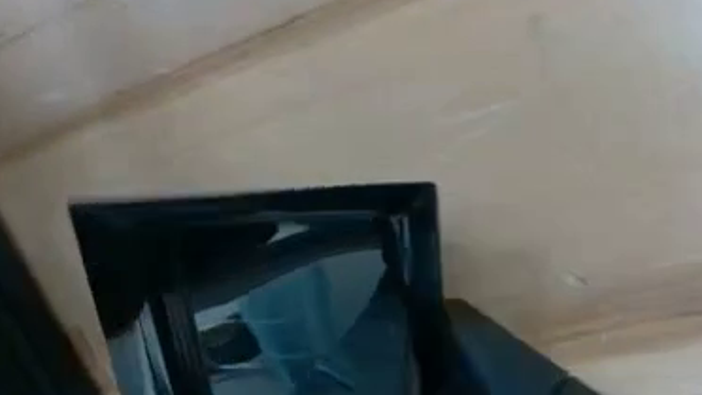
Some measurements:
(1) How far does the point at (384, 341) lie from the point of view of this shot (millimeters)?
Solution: approx. 84 mm
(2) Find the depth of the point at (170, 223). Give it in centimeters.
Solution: approx. 11.3 cm
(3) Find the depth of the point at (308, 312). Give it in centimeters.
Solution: approx. 10.9 cm
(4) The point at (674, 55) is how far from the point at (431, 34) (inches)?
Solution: approx. 1.4 in
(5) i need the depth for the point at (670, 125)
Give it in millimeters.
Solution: approx. 89 mm
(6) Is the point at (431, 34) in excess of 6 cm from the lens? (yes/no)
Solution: yes
